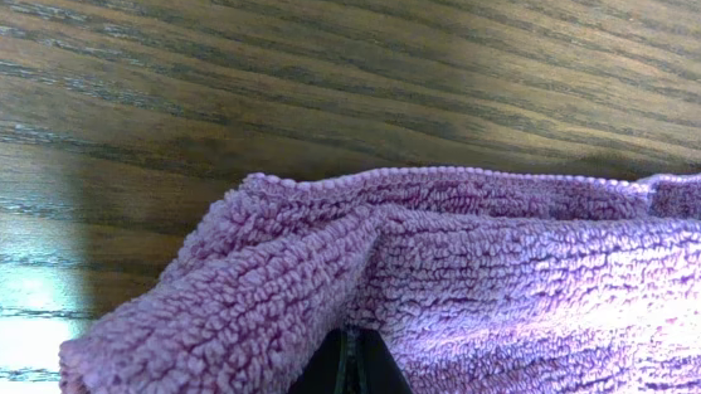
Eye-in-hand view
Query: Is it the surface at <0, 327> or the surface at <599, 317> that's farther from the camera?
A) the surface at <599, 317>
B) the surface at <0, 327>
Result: A)
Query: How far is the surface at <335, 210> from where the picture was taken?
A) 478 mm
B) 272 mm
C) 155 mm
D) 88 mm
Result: D)
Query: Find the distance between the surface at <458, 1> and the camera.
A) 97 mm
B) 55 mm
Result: A)
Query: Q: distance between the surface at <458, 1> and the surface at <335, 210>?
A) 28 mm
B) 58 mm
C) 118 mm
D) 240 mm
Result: B)
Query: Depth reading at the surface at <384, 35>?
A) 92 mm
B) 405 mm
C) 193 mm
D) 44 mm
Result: A)
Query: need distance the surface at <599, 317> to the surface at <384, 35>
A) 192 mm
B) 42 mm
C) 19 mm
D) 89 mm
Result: D)
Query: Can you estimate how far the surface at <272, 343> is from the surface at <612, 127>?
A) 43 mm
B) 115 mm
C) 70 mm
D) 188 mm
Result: B)
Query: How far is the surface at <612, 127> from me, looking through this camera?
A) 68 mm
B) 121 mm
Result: B)
